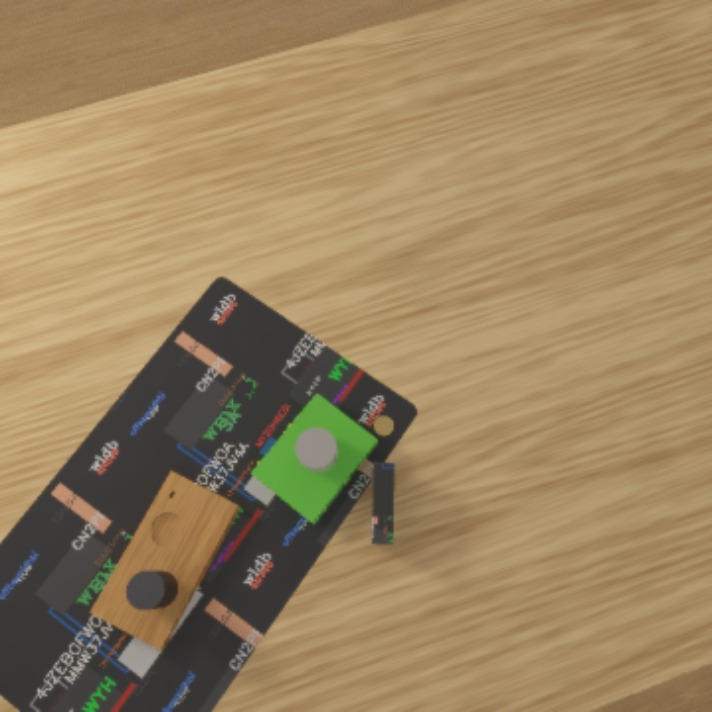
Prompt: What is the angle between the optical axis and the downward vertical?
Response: 16 deg.

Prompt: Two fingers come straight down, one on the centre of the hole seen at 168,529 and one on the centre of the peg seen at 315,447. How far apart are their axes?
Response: 0.190 metres.

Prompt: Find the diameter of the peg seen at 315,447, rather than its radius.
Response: 0.046 metres.

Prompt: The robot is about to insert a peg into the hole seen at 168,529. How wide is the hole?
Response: 0.039 metres.

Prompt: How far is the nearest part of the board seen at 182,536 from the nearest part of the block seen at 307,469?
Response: 0.036 metres.

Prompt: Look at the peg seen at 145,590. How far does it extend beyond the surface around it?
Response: 0.059 metres.

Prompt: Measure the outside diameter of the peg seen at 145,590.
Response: 0.040 metres.

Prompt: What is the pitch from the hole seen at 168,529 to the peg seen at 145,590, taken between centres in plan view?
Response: 0.065 metres.

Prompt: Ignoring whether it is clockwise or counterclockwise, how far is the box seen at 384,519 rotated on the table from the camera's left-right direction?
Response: 88 deg.

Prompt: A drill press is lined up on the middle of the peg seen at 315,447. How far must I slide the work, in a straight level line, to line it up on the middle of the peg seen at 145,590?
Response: 0.229 metres.

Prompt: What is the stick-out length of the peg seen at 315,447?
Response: 0.036 metres.

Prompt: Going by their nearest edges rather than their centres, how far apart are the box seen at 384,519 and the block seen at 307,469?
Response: 0.014 metres.

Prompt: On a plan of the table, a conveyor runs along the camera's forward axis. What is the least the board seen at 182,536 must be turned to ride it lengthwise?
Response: 31 deg.

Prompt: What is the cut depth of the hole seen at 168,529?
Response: 0.006 metres.

